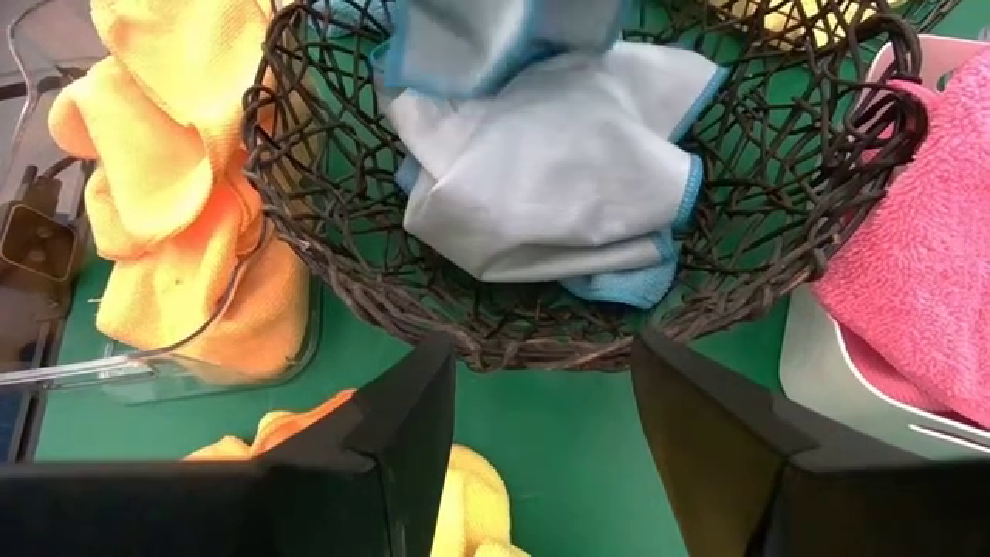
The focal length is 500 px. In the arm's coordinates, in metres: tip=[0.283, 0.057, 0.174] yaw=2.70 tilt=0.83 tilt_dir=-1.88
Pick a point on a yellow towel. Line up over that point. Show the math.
Yellow towel: pixel (472, 515)
Going straight down, the gripper lands at: (563, 460)
Error right in the picture ≈ -0.040 m
Error up in the picture ≈ -0.028 m
Picture right, in the arm's axes = (cos(yaw), sin(yaw)) = (cos(2.70), sin(2.70)) = (-0.904, 0.427)
Picture up, in the arm's axes = (-sin(yaw), cos(yaw)) = (-0.427, -0.904)
Move = error right * picture right + error up * picture up = -0.040 * (-0.904, 0.427) + (-0.028) * (-0.427, -0.904) = (0.048, 0.008) m
New position = tip + move = (0.283, 0.057) + (0.048, 0.008) = (0.331, 0.065) m
Length of the move = sqrt(0.048^2 + 0.008^2) = 0.049 m
Lined up before the move (within 0.02 m)? 0.049 >= 0.02, so no
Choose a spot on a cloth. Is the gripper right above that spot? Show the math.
Cloth: pixel (902, 288)
Going straight down, the gripper lands at: (563, 460)
Error right in the picture ≈ 0.138 m
Error up in the picture ≈ 0.052 m
Picture right, in the arm's axes = (cos(yaw), sin(yaw)) = (cos(2.70), sin(2.70)) = (-0.904, 0.427)
Picture up, in the arm's axes = (-sin(yaw), cos(yaw)) = (-0.427, -0.904)
Move = error right * picture right + error up * picture up = 0.138 * (-0.904, 0.427) + 0.052 * (-0.427, -0.904) = (-0.147, 0.012) m
New position = tip + move = (0.283, 0.057) + (-0.147, 0.012) = (0.136, 0.069) m
Length of the move = sqrt((-0.147)^2 + 0.012^2) = 0.147 m
Lined up (within 0.02 m)? 0.147 >= 0.02, so no
